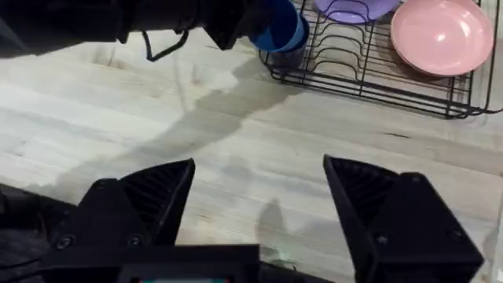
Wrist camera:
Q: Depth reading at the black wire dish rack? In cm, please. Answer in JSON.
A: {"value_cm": 57.4}
